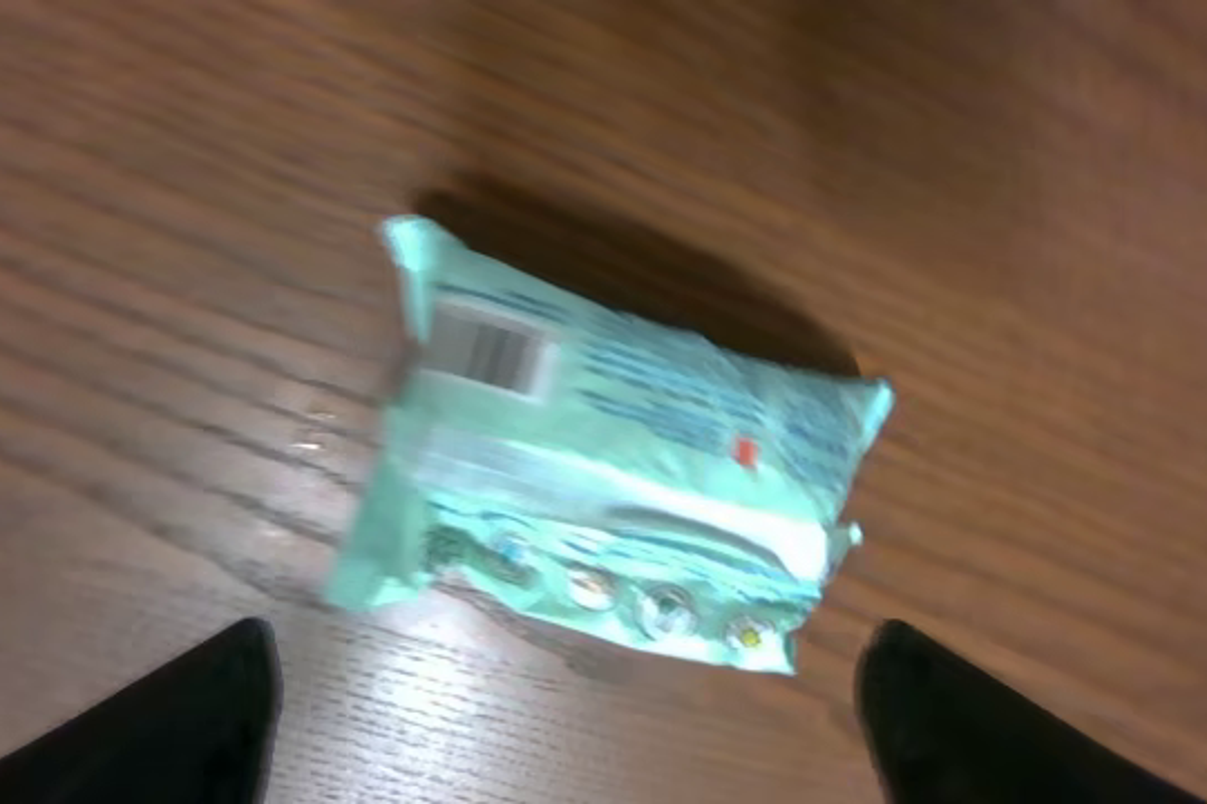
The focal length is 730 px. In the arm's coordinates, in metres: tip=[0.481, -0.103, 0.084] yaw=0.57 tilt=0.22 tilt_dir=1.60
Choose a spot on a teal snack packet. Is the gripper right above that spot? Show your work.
Teal snack packet: at (618, 465)
Where the gripper would land: (527, 500)
Offset right in the image ≈ 0.017 m
Offset up in the image ≈ 0.008 m
Image right, in the arm's axes = (cos(yaw), sin(yaw)) = (cos(0.57), sin(0.57)) = (0.842, 0.540)
Image up, in the arm's axes = (-sin(yaw), cos(yaw)) = (-0.540, 0.842)
Move = offset right × image right + offset up × image up = 0.017 × (0.842, 0.540) + 0.008 × (-0.540, 0.842) = (0.010, 0.016) m
New position = tip + move = (0.481, -0.103) + (0.010, 0.016) = (0.491, -0.087) m
Distance to move = √(0.010² + 0.016²) = 0.019 m
Lined up (within 0.02 m)? 0.019 < 0.02, so yes
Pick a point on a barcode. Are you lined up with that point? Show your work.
Barcode: at (483, 347)
Where the gripper would land: (527, 500)
Offset right in the image ≈ -0.008 m
Offset up in the image ≈ 0.030 m
Image right, in the arm's axes = (cos(yaw), sin(yaw)) = (cos(0.57), sin(0.57)) = (0.842, 0.540)
Image up, in the arm's axes = (-sin(yaw), cos(yaw)) = (-0.540, 0.842)
Move = offset right × image right + offset up × image up = -0.008 × (0.842, 0.540) + 0.030 × (-0.540, 0.842) = (-0.023, 0.021) m
New position = tip + move = (0.481, -0.103) + (-0.023, 0.021) = (0.458, -0.082) m
Distance to move = √((-0.023)² + 0.021²) = 0.031 m
Lined up (within 0.02 m)? 0.031 ≥ 0.02, so no
